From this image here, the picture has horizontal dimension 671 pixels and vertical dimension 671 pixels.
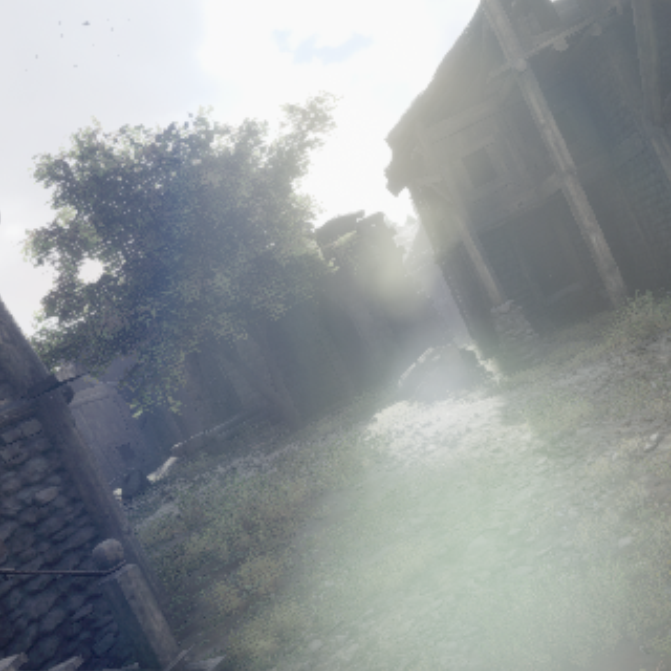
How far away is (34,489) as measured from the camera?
8.89 m

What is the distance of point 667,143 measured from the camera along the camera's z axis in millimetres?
14776

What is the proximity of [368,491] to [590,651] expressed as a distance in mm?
6233

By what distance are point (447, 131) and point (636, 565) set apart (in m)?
14.7

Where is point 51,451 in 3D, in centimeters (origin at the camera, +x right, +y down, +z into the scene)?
(-362, 151, 929)

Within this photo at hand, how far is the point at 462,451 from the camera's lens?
10.2 m

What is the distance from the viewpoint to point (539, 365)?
14.0m

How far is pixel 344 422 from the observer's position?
18457 millimetres

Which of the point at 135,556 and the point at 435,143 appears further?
the point at 435,143

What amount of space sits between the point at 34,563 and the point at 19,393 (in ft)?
7.03

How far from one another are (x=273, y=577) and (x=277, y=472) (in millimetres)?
5955

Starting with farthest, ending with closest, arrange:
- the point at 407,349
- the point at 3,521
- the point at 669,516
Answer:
1. the point at 407,349
2. the point at 3,521
3. the point at 669,516

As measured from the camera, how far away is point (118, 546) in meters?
6.93

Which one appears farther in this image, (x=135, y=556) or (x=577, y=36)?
(x=577, y=36)

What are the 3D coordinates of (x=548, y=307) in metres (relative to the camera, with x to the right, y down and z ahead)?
(6.60, -0.87, 19.92)

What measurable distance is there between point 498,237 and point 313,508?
12218 millimetres

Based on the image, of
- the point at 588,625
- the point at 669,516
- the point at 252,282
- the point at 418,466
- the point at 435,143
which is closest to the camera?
the point at 588,625

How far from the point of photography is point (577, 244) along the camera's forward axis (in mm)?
19799

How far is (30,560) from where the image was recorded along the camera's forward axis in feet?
28.0

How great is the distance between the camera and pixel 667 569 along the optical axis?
191 inches

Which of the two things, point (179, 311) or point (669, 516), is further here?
point (179, 311)

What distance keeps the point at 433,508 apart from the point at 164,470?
73.0 ft

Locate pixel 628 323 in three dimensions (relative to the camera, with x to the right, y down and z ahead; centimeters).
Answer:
(626, -24, 1362)
